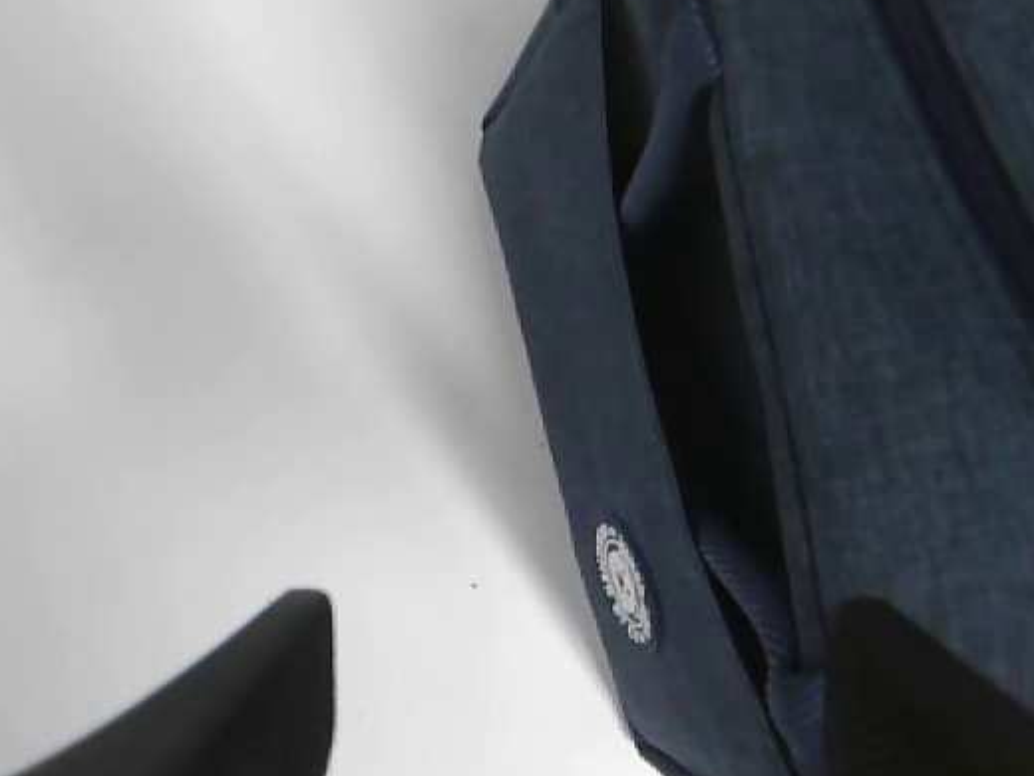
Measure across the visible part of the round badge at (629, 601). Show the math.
Actual size ~ 2.9 cm
Endpoints: (601, 523), (646, 645)
Apparent size = sqrt((646 - 601)**2 + (645 - 523)**2) = 130 px
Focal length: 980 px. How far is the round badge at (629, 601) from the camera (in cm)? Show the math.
Depth = focal length * actual size / apparent size = 980 * 2.9 / 130 = 21.9 cm
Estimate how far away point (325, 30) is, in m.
0.328
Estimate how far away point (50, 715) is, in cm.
30.0
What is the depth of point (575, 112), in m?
0.202
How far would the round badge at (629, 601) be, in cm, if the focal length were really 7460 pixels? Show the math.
Depth = focal length * actual size / apparent size = 7460 * 2.9 / 130 = 166.4 cm
